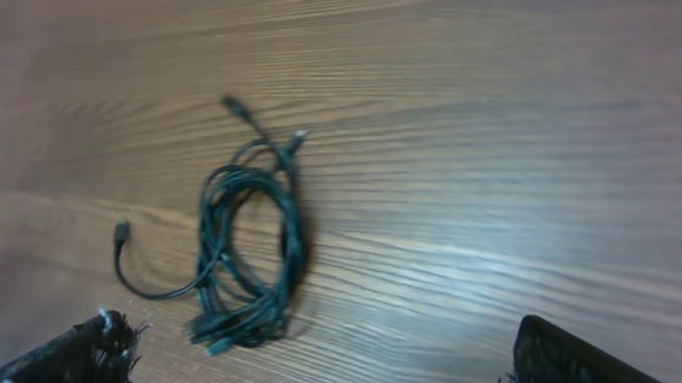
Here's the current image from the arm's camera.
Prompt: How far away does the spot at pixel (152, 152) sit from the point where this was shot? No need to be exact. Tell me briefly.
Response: 413mm, roughly.

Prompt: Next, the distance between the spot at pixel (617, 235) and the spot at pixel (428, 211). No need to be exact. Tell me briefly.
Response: Looks like 124mm.

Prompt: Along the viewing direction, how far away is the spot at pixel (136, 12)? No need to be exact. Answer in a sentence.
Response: It's about 490mm away.

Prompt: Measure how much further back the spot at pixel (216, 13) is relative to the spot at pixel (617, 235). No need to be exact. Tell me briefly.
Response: 180mm behind.

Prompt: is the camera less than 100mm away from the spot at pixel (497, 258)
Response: no

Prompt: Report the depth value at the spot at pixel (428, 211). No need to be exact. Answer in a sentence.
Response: The depth is 306mm.

